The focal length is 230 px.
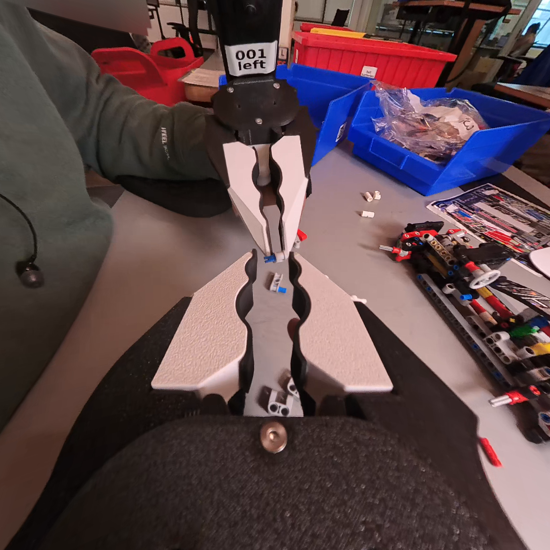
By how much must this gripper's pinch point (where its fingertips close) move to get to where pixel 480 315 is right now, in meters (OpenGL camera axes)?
(0.199, -0.053, -0.071)

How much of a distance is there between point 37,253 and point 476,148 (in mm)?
527

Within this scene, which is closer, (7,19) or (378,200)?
(7,19)

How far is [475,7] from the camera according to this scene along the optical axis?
1995mm

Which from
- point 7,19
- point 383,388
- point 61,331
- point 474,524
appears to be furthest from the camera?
point 7,19

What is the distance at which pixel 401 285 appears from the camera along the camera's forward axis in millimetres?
252

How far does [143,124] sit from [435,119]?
18.96 inches

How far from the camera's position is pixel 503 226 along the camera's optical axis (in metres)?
0.345

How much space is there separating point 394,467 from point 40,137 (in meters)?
0.326

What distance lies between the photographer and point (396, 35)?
4101 mm

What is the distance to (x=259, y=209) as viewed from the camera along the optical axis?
0.174 metres

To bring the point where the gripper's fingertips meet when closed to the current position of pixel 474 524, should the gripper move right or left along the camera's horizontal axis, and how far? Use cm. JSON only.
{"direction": "right", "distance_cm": 3.4}

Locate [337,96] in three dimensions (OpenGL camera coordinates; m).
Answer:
(0.148, 0.426, -0.551)

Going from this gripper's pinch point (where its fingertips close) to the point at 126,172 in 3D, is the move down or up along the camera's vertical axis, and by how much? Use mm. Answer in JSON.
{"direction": "up", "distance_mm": 134}

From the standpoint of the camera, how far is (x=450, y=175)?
36.1 cm

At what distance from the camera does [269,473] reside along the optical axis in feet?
0.145

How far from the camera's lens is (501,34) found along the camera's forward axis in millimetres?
3701

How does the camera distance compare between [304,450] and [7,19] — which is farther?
[7,19]

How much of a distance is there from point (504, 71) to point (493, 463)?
5.643 meters

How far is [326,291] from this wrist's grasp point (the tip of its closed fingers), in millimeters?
62

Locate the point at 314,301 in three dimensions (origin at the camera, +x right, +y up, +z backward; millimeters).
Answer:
(16, -11, -94)

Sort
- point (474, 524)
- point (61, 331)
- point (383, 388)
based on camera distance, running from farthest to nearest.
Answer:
1. point (61, 331)
2. point (383, 388)
3. point (474, 524)

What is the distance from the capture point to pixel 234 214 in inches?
12.30

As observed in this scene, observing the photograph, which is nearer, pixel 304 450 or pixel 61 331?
pixel 304 450

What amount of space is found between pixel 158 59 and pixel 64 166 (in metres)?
1.062

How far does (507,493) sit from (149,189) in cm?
43.4

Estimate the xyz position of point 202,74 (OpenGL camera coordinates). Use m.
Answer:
(-0.213, 0.588, -0.676)
